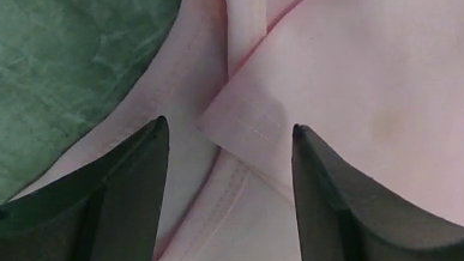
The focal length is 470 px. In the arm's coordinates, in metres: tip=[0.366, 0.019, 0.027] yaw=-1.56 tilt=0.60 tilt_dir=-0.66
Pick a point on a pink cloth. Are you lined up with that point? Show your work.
Pink cloth: pixel (371, 14)
Spot straight below the gripper: (222, 123)
Offset right in the image ~ 0.051 m
Offset up in the image ~ 0.033 m
Image right, in the arm's axes = (cos(yaw), sin(yaw)) = (cos(-1.56), sin(-1.56)) = (0.011, -1.000)
Image up, in the arm's axes = (-sin(yaw), cos(yaw)) = (1.000, 0.011)
Move = offset right * image right + offset up * image up = 0.051 * (0.011, -1.000) + 0.033 * (1.000, 0.011) = (0.034, -0.051) m
New position = tip + move = (0.366, 0.019) + (0.034, -0.051) = (0.400, -0.032) m
Distance to move = sqrt(0.034**2 + (-0.051)**2) = 0.061 m
Lined up (within 0.02 m)? 0.061 >= 0.02, so no
